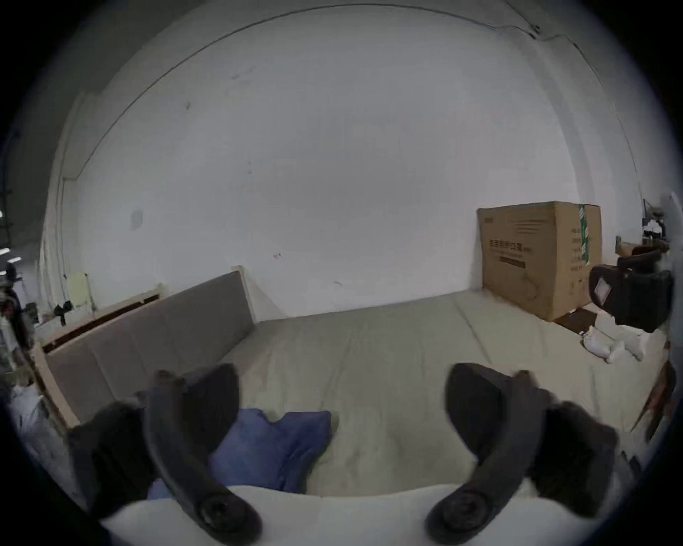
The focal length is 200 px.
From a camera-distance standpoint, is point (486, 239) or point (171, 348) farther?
point (486, 239)

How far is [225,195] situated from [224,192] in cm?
2.2

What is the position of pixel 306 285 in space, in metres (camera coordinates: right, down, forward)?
(-0.209, 0.067, 1.181)

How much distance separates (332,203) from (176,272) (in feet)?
4.08

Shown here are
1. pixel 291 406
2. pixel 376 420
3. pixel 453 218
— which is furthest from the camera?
pixel 453 218

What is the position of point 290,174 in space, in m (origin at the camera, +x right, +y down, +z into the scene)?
(-0.293, -0.576, 1.050)

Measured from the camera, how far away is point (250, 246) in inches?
45.02

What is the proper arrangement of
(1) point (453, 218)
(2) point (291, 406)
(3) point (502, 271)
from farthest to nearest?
(1) point (453, 218) > (3) point (502, 271) > (2) point (291, 406)

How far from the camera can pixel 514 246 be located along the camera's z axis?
75.8cm

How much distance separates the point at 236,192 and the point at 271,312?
79.3 cm

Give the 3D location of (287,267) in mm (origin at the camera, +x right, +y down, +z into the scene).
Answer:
(-321, -38, 1163)

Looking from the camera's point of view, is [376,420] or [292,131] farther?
[292,131]

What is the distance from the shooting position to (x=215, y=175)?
1050 mm

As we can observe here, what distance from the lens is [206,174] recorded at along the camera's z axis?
104.8 cm

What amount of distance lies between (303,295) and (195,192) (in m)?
1.04

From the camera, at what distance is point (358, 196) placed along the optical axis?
1064mm

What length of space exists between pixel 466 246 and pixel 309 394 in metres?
1.16

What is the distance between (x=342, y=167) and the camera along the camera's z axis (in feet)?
3.39

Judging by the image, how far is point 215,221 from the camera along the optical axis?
1115 millimetres

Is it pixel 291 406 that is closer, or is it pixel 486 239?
pixel 291 406

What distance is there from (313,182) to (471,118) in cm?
115.1

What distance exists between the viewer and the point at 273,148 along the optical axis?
1016 millimetres

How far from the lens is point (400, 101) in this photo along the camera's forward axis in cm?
91.3
